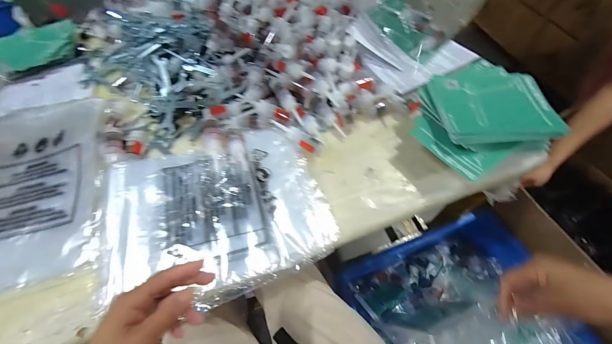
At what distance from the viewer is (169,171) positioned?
483 millimetres

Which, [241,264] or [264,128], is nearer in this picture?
[241,264]

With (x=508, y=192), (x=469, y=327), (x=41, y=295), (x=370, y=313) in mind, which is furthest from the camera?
(x=370, y=313)

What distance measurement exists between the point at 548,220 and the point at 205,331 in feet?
2.465

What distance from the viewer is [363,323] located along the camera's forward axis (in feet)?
1.541

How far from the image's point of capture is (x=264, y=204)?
17.21 inches

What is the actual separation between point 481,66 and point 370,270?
2.072 ft

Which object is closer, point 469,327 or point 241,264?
point 241,264

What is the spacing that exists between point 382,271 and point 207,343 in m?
0.575

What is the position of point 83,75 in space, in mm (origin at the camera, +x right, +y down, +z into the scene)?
(-503, -217, 609)

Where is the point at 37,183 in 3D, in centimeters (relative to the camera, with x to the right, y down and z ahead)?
(-48.4, 2.1, 48.8)

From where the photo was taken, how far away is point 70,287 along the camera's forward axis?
404 mm

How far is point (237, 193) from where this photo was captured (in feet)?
1.513

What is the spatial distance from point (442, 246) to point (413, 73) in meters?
0.570

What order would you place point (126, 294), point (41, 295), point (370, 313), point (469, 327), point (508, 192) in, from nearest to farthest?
point (126, 294) < point (41, 295) < point (508, 192) < point (469, 327) < point (370, 313)

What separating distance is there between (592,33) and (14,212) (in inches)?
76.75

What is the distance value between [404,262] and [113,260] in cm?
78.1

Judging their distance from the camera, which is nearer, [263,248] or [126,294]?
[126,294]

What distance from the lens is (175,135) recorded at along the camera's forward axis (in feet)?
1.735

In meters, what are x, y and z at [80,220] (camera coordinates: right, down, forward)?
(-0.373, 0.081, 0.448)

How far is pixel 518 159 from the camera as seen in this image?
0.466m

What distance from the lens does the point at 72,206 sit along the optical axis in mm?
461

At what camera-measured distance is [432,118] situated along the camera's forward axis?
45.2 cm
